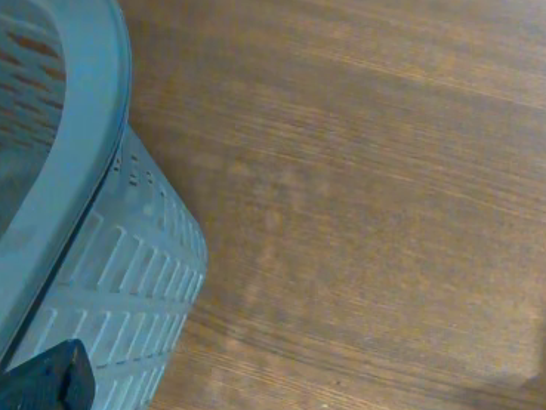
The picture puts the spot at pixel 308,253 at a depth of 414 mm.
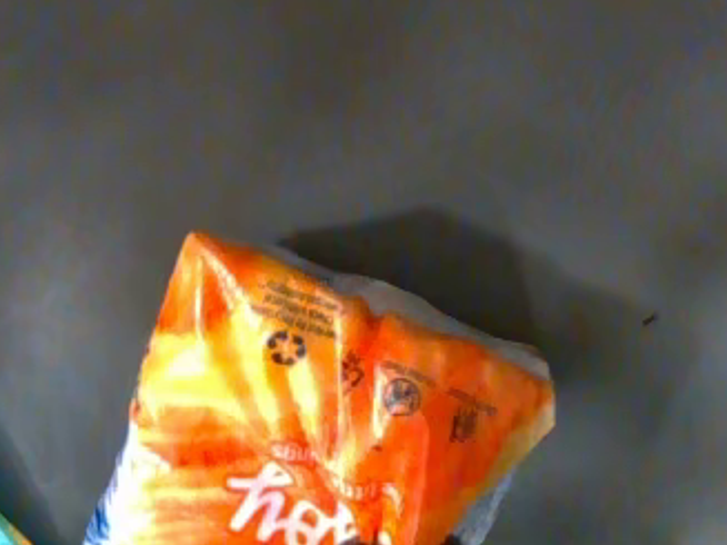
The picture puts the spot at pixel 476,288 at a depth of 106 mm.
